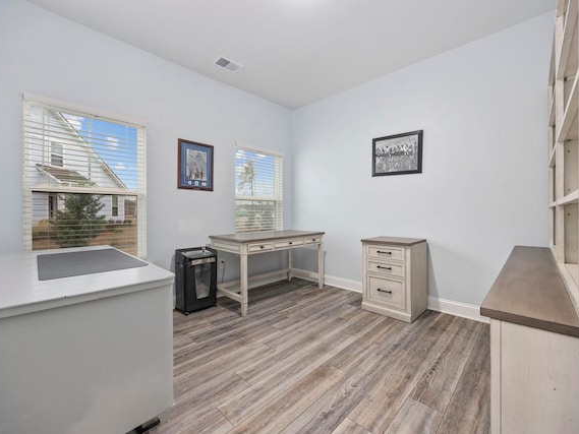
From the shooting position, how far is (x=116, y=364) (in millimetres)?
1108

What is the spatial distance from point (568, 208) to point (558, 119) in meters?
0.56

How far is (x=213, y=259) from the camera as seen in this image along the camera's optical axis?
296cm

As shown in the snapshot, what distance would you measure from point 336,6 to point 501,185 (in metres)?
2.25

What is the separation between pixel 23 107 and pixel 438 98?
3.98 meters

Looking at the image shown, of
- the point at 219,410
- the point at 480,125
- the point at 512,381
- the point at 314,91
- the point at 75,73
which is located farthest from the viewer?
the point at 314,91

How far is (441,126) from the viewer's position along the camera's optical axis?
294 cm

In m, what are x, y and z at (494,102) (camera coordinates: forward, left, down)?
(2.62, -2.00, -1.13)

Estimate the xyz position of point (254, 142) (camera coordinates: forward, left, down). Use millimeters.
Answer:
(3860, 537, -1121)

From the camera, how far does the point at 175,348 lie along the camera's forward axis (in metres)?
2.10

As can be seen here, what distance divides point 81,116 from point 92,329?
87.5 inches

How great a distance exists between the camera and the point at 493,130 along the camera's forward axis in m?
2.64

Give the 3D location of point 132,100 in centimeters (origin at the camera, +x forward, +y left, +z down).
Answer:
(264, 166, -124)

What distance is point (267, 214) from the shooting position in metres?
4.16

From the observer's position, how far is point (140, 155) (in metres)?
2.71

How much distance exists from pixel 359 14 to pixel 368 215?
2.20 m

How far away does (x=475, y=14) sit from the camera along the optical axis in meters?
2.33

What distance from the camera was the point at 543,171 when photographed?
2.40 metres

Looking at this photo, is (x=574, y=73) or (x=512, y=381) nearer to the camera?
(x=512, y=381)

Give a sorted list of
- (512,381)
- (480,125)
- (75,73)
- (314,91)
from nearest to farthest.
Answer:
1. (512,381)
2. (75,73)
3. (480,125)
4. (314,91)

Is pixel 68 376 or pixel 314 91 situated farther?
pixel 314 91

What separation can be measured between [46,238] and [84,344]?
1.75 meters

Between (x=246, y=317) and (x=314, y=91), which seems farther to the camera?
(x=314, y=91)
